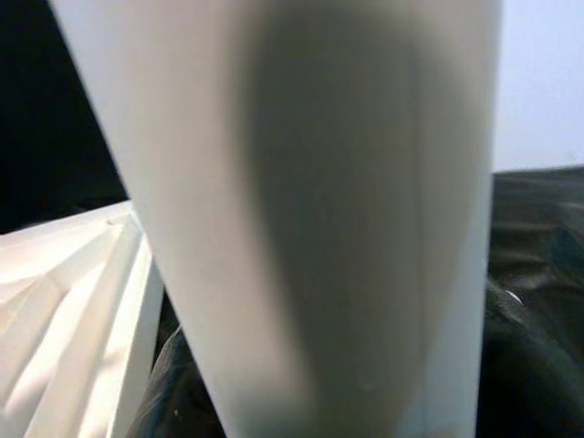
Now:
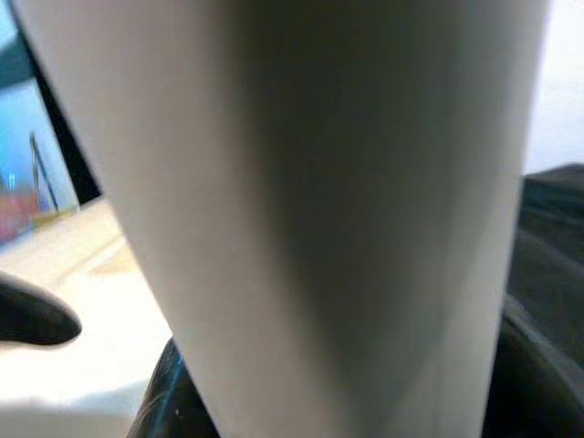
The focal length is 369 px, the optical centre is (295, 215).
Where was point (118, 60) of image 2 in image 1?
out of view
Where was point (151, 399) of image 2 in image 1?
on the gripper
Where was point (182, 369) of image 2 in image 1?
on the gripper
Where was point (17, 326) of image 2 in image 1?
out of view
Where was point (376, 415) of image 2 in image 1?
out of view
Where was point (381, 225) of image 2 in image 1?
out of view
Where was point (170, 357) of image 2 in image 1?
on the gripper
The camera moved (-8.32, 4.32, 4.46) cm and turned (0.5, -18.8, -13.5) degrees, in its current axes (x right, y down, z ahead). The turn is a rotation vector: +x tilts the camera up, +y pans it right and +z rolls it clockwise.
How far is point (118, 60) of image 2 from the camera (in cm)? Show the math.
Match in image 1: out of view, so can't triangulate
Depth ≈ 4.2 cm
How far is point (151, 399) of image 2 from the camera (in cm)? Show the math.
Match in image 1: it moves with the camera, so can't triangulate
Depth ≈ 5.9 cm
